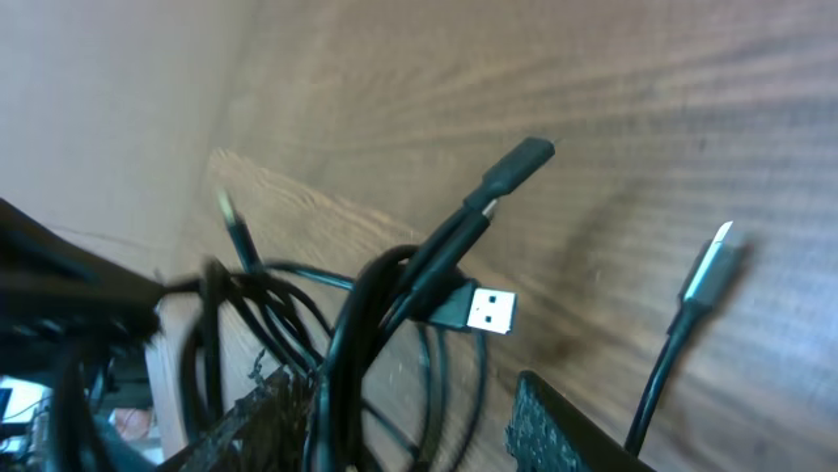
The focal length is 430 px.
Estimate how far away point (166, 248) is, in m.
0.818
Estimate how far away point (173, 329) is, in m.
0.697
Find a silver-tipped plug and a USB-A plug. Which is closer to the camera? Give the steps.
Silver-tipped plug: at (710, 262), depth ≈ 15.4 cm
USB-A plug: at (487, 311), depth ≈ 13.1 cm
Compare the depths: 13.1 < 15.4
Closer to the camera: USB-A plug
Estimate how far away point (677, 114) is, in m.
0.180
